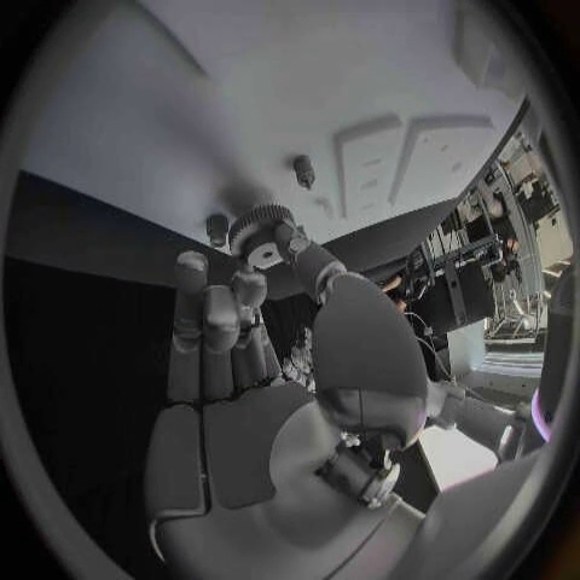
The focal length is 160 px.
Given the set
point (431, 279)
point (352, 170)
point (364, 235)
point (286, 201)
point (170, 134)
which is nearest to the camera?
point (170, 134)

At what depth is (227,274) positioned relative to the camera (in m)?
0.294

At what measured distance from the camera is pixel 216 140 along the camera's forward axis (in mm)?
78

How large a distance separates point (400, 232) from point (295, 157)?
317 mm

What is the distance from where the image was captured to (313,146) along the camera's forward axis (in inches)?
3.88

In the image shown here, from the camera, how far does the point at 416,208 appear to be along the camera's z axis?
19.8 centimetres

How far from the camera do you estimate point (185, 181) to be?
0.096m

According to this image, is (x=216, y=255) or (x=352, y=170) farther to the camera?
(x=216, y=255)

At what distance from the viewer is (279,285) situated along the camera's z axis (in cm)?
47.6

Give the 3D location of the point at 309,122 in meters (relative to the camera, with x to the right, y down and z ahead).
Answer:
(0.015, -0.083, 0.081)

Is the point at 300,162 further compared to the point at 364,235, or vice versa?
the point at 364,235

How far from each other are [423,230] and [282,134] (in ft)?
1.351

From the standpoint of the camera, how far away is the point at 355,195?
15.2cm

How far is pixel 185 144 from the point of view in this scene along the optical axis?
72 millimetres

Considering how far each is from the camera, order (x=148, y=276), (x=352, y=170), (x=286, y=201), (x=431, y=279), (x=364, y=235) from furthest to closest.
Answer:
(x=431, y=279) → (x=364, y=235) → (x=148, y=276) → (x=286, y=201) → (x=352, y=170)

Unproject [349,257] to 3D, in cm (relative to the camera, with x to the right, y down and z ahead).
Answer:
(16.5, -6.5, 39.4)

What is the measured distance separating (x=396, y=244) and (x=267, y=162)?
41.8 centimetres

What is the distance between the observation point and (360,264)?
48.3 cm

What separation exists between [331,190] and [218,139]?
0.111m

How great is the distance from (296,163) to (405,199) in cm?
17.0

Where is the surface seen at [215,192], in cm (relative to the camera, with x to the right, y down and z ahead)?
(-5.6, -6.3, 11.6)

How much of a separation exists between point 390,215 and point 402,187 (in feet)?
0.234

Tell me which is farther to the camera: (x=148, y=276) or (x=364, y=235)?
(x=364, y=235)
